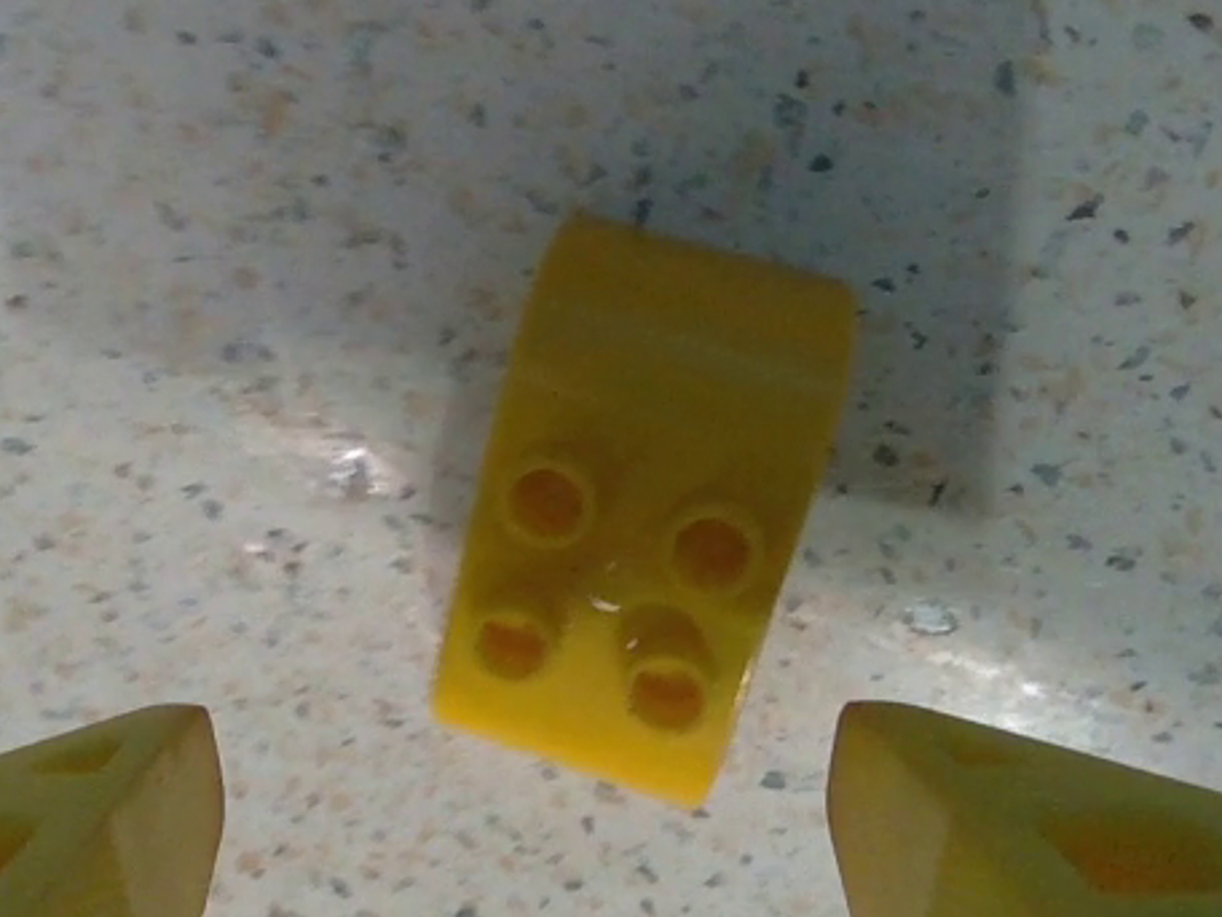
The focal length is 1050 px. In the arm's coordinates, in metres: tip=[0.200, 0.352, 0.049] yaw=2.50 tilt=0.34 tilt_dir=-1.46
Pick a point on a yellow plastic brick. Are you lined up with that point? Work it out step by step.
Yellow plastic brick: at (644, 508)
Spot straight below the gripper: (558, 674)
Offset right in the picture ~ 0.008 m
Offset up in the picture ~ 0.019 m
Picture right, in the arm's axes = (cos(yaw), sin(yaw)) = (cos(2.50), sin(2.50)) = (-0.801, 0.598)
Picture up, in the arm's axes = (-sin(yaw), cos(yaw)) = (-0.598, -0.801)
Move = offset right * picture right + offset up * picture up = 0.008 * (-0.801, 0.598) + 0.019 * (-0.598, -0.801) = (-0.018, -0.010) m
Goal = tip + move = (0.200, 0.352) + (-0.018, -0.010) = (0.182, 0.342) m
Distance to move = sqrt((-0.018)**2 + (-0.010)**2) = 0.021 m
Lined up (within 0.02 m)? 0.021 >= 0.02, so no
